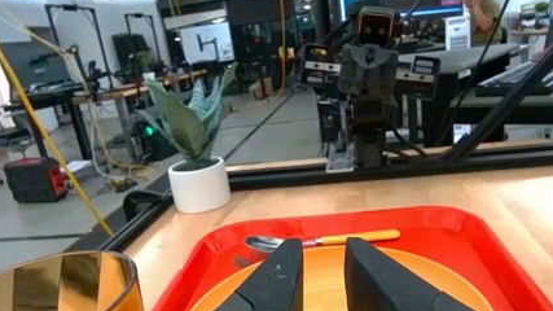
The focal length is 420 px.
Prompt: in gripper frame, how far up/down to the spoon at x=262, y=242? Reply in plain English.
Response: The gripper's vertical error to the spoon at x=262, y=242, expressed in its own frame, is 19.1 cm down.

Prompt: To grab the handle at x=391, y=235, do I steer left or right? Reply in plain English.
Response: Easy: right.

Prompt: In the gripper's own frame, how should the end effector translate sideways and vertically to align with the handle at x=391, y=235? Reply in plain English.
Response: It's 11.5 cm to the right and 17.6 cm down.

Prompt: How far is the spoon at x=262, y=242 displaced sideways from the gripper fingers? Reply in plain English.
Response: 4.7 cm to the left, roughly.

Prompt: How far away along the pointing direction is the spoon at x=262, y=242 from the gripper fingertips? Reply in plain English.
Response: 38.3 cm ahead.

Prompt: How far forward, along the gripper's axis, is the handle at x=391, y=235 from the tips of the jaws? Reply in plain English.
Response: 37.5 cm more.

